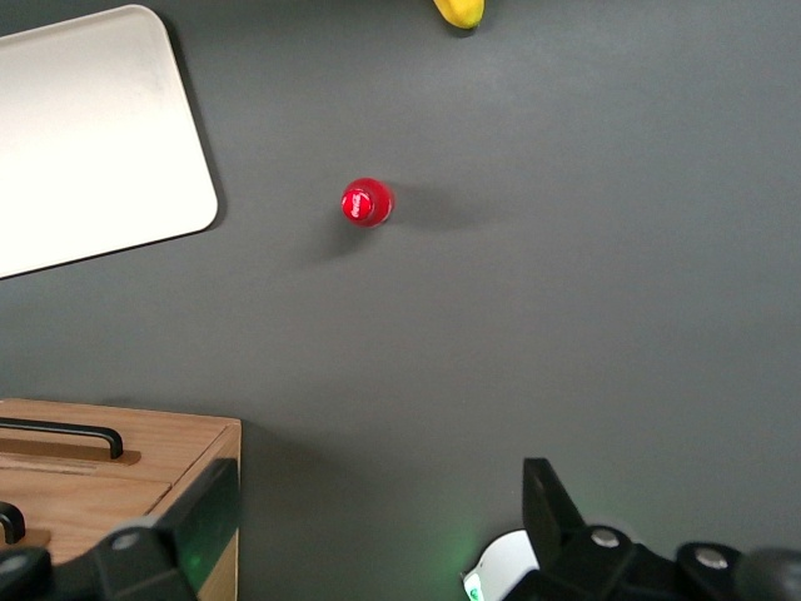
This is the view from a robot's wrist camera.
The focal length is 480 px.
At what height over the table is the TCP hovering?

482 mm

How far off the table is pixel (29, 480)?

178 mm

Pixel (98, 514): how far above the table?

222 mm

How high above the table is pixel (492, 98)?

0 mm

